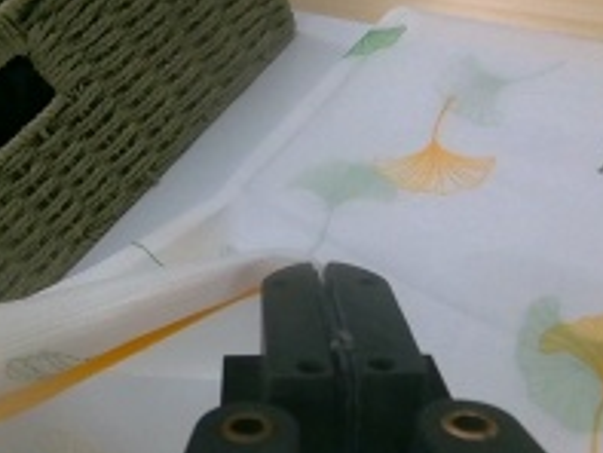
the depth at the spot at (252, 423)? Approx. 7.4 cm
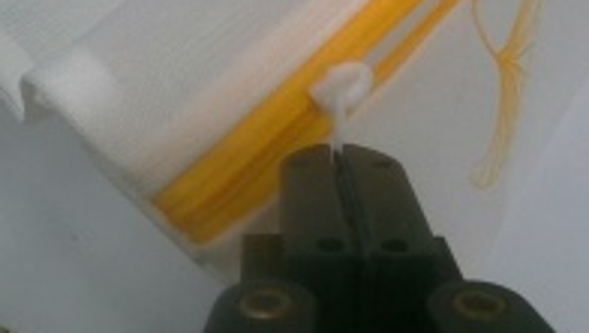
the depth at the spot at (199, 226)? Approx. 12.8 cm
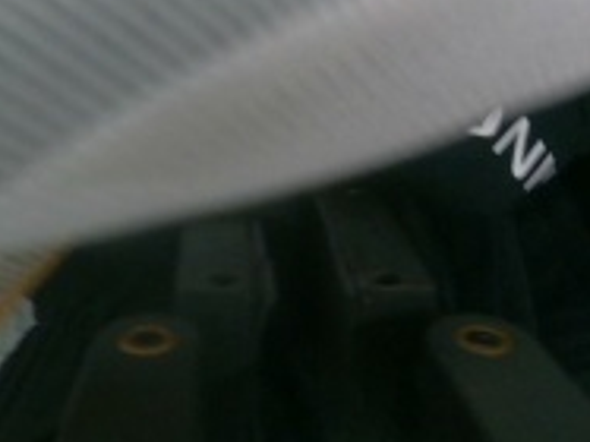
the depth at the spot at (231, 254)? Approx. 9.0 cm
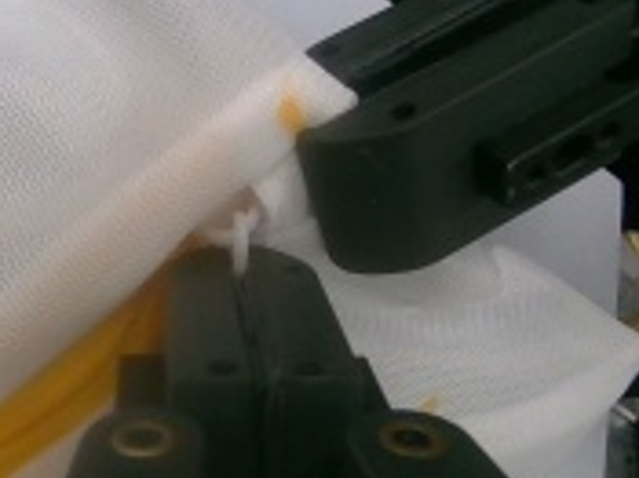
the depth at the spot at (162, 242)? Approx. 11.6 cm
